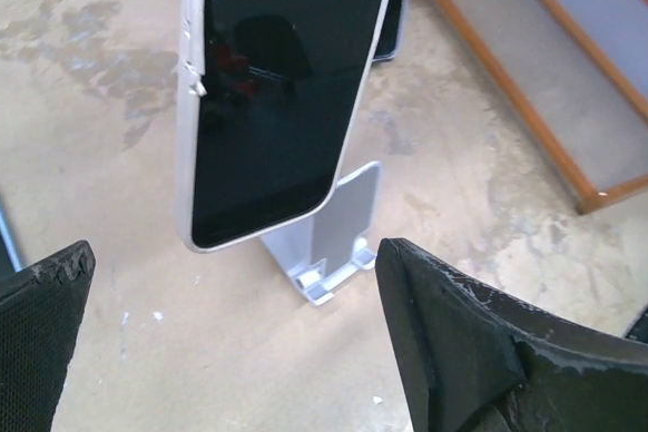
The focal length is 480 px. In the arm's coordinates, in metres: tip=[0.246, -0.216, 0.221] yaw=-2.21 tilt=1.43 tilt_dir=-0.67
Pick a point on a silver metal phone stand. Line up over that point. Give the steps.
Silver metal phone stand: at (318, 248)
Going straight down, the gripper lands at: (189, 380)
Error right in the image ~ 0.077 m
Error up in the image ~ 0.077 m
Image right, in the arm's axes = (cos(yaw), sin(yaw)) = (cos(-2.21), sin(-2.21)) = (-0.597, -0.803)
Image up, in the arm's axes = (-sin(yaw), cos(yaw)) = (0.803, -0.597)
Move = error right * image right + error up * image up = 0.077 * (-0.597, -0.803) + 0.077 * (0.803, -0.597) = (0.016, -0.108) m
New position = tip + move = (0.246, -0.216) + (0.016, -0.108) = (0.262, -0.324) m
Length of the move = sqrt(0.016**2 + (-0.108)**2) = 0.109 m
Lined up to begin with (within 0.02 m)? 0.109 >= 0.02, so no
